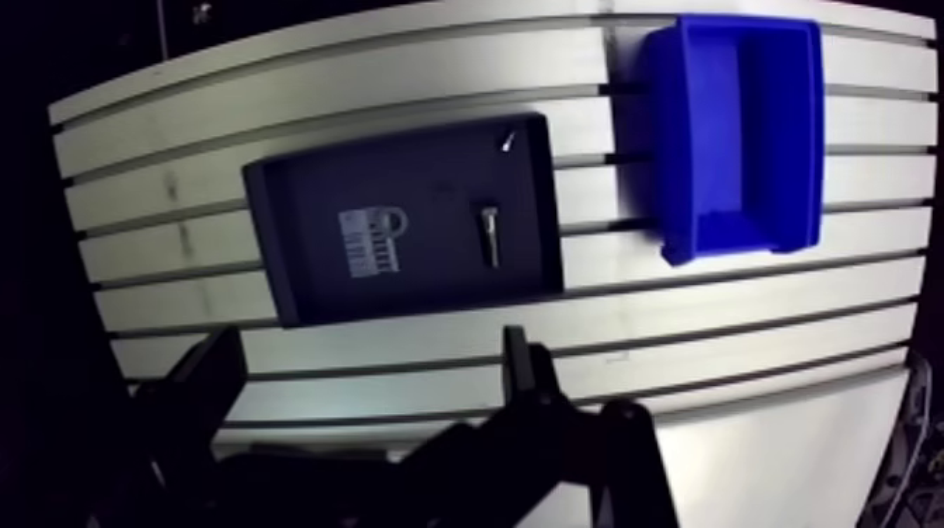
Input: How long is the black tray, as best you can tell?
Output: Probably 20.8cm.
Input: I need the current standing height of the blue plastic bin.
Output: It's 7.4cm tall.
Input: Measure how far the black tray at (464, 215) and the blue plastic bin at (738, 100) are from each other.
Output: Just about 22.3cm.
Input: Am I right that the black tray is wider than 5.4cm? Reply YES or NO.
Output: YES
